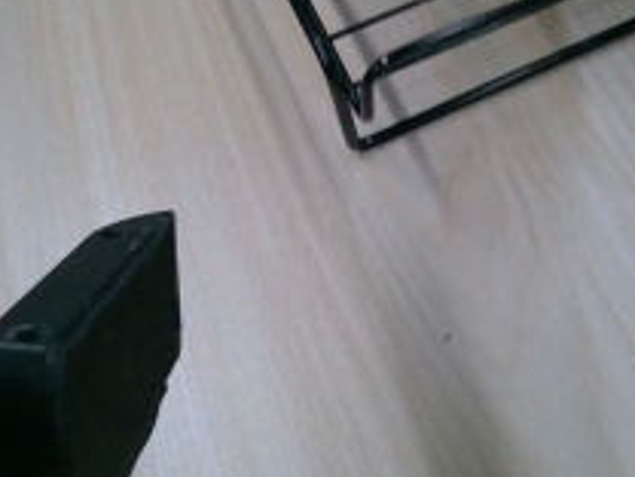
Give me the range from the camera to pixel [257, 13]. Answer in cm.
about 23.6 cm
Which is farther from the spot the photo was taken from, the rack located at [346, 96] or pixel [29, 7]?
pixel [29, 7]
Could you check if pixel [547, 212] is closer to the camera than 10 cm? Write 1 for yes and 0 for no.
0
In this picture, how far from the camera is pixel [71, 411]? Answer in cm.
about 6.9 cm
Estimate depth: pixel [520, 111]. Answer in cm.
about 20.1 cm
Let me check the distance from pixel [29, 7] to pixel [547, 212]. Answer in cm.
about 21.0 cm
